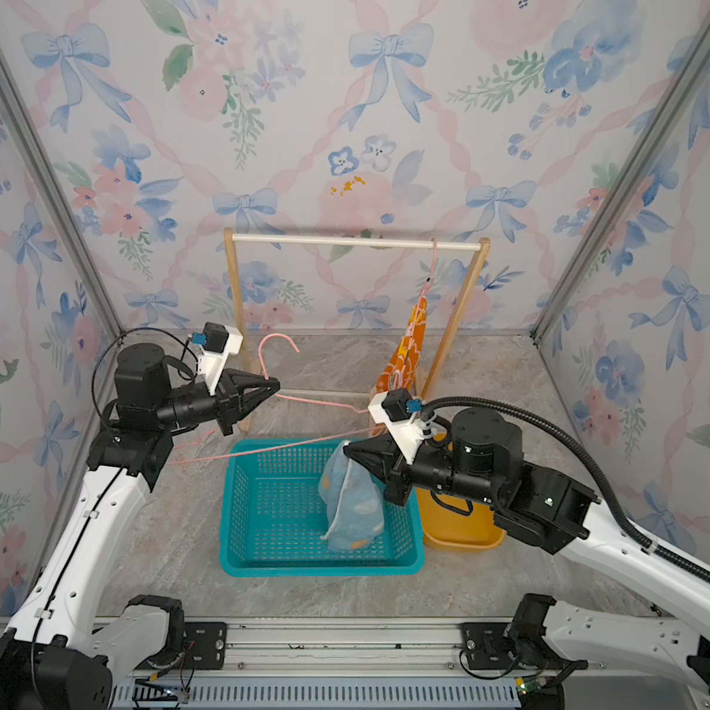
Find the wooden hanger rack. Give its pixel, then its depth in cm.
(234, 261), 78.0 cm
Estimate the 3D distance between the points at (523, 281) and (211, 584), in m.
1.03
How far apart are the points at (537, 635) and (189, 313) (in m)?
1.04
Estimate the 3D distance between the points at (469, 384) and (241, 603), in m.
0.74
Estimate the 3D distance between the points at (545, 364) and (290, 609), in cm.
93.5
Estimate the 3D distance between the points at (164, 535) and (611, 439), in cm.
99.0
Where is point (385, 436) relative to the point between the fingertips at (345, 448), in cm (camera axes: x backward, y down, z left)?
3.8, -2.2, -5.0
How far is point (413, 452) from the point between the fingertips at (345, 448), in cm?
10.6
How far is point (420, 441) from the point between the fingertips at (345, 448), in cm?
10.6
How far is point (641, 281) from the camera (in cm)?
91.2
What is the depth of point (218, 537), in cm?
78.0
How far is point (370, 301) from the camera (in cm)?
120.0
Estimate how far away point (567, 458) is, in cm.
99.3
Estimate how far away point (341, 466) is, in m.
0.66
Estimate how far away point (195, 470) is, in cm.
97.0
